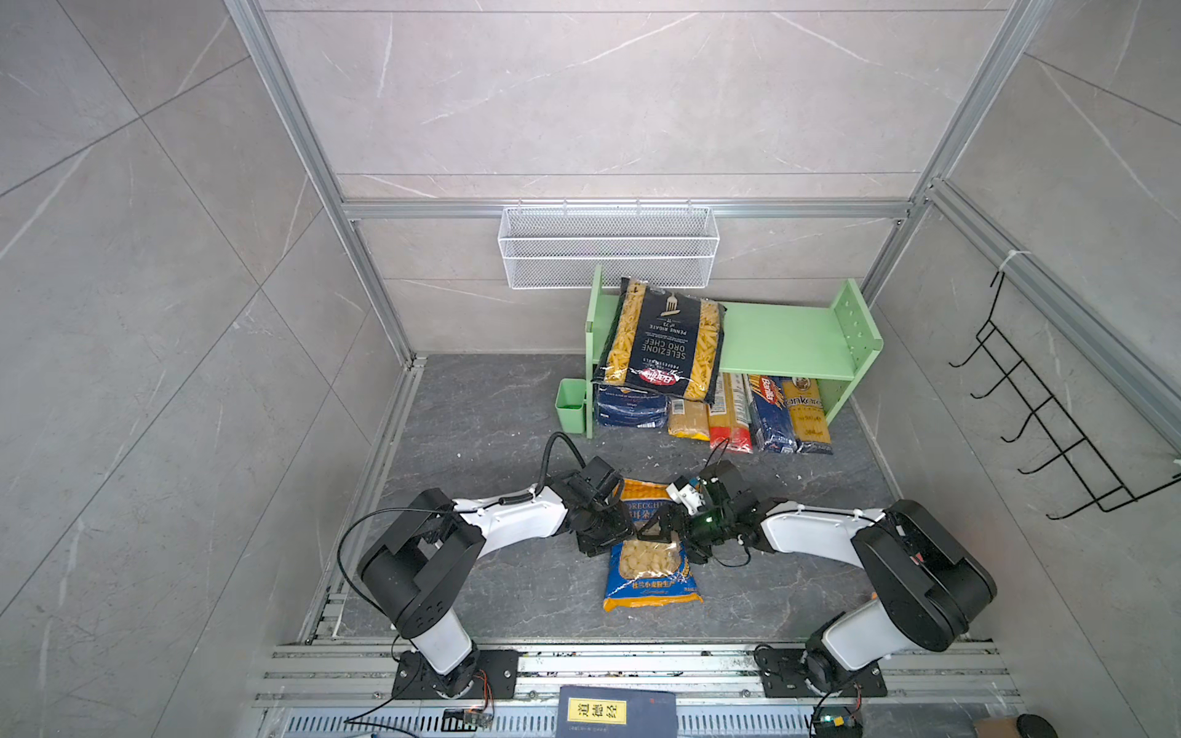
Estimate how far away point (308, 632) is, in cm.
83.7
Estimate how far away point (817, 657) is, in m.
0.659
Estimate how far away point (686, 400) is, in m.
0.797
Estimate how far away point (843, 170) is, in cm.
89.2
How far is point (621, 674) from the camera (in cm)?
76.4
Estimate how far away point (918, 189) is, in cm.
90.8
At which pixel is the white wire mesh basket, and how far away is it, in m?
(549, 256), 0.897 m
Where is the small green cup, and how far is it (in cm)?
(570, 398), 108.9 cm
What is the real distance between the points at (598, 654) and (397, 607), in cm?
45.4
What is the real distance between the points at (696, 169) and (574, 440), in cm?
62.8
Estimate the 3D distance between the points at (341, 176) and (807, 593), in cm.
121.6
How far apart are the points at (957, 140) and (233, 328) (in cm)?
128.3
